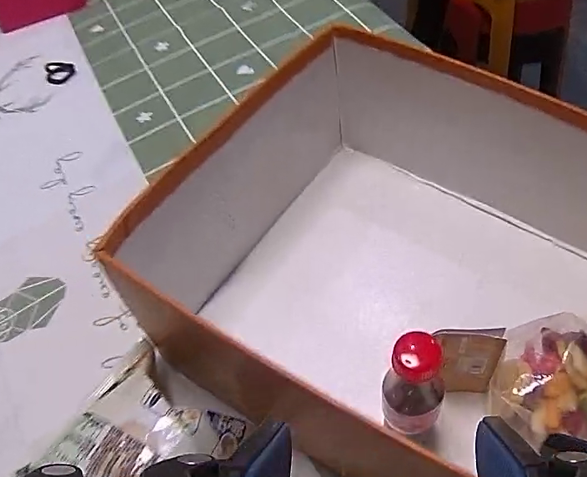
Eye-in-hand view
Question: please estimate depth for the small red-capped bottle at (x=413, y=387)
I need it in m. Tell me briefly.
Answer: 0.267 m or so.

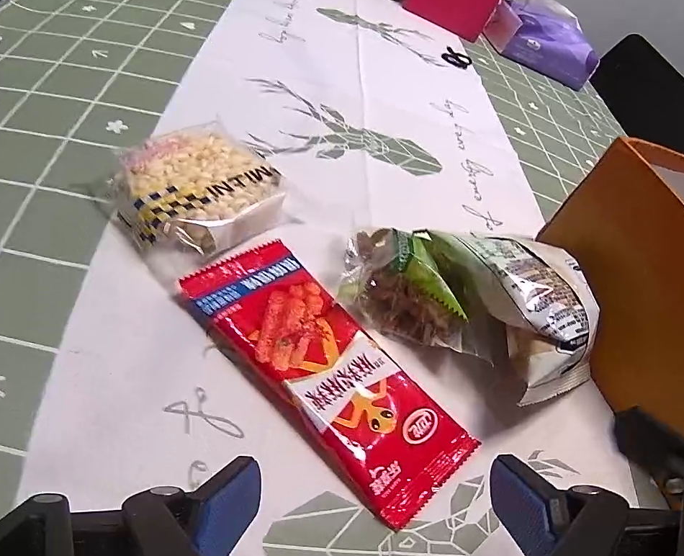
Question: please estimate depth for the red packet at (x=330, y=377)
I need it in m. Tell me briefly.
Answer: 0.223 m or so.

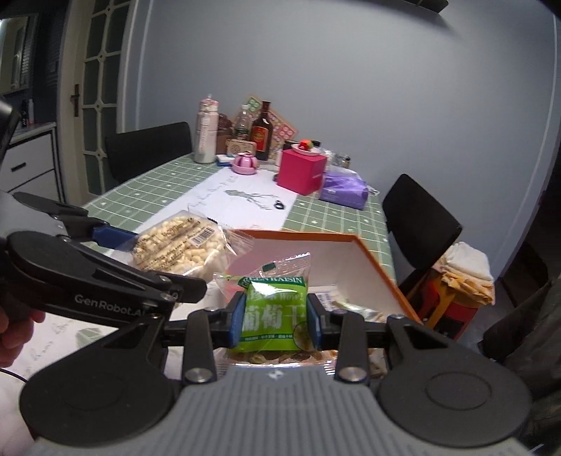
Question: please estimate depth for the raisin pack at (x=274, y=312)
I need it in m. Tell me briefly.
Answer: 0.128 m or so.

